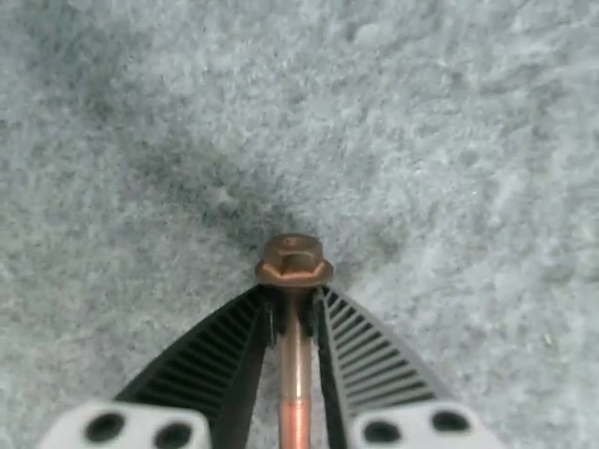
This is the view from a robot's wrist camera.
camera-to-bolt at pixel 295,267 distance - 112 mm
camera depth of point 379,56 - 107 mm
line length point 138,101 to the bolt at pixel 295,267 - 68 mm
